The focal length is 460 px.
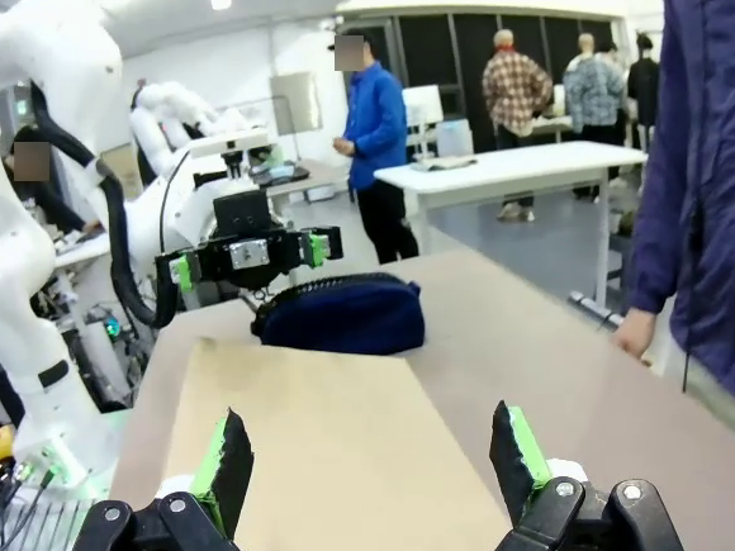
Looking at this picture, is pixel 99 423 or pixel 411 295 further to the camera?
pixel 99 423

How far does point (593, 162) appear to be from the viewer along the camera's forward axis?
5.413ft

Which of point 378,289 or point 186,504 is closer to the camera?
point 186,504

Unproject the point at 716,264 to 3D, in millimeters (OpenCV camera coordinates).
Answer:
(358, -13, 379)

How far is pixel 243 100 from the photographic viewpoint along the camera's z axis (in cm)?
542.1

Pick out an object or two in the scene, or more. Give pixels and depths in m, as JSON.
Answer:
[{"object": "navy pouch", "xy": [337, 317], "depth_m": 0.554}]

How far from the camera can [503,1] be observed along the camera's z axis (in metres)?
5.339

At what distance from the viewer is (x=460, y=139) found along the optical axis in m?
4.826

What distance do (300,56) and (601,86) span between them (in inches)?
143.69

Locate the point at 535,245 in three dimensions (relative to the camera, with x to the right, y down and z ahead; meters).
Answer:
(1.234, -0.226, 3.255)

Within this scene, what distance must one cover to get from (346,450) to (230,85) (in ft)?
19.229

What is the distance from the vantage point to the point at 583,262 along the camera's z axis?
2818 millimetres

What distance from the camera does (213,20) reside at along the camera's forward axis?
14.912 feet

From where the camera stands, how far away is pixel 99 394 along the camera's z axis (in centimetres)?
185.1

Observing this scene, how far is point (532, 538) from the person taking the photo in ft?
0.285

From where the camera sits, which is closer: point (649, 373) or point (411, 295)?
point (649, 373)

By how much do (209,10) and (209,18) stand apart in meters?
0.312

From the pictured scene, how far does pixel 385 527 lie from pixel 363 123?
2156 mm
